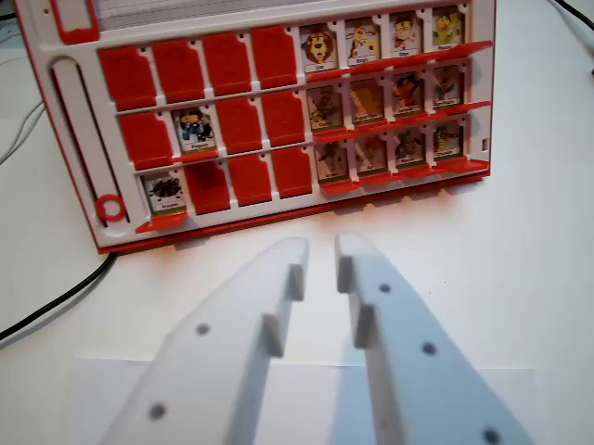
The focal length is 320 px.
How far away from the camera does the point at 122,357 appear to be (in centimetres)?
21.4

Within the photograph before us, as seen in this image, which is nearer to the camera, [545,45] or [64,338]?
[64,338]

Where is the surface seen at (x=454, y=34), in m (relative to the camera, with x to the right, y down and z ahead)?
(0.111, -0.129, 0.232)

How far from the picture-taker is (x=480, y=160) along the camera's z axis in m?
0.244

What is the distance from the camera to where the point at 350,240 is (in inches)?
4.04

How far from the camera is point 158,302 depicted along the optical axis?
0.229 metres

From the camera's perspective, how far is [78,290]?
0.747ft

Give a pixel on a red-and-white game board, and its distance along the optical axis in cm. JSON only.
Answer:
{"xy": [83, 140], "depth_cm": 21.1}

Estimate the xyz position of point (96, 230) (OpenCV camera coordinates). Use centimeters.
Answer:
(-14.5, 1.2, 22.9)

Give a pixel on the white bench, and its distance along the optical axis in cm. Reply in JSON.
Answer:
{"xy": [519, 232], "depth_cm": 24.7}

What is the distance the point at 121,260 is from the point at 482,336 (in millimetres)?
261

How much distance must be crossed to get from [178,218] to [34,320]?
0.406 ft

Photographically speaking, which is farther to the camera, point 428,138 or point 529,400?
point 428,138

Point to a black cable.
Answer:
(55, 301)

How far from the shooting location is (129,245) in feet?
0.780

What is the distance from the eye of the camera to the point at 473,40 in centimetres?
22.8

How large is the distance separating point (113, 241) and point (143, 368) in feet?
0.296

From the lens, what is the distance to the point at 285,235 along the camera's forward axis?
251 mm

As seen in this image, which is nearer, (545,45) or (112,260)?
(112,260)
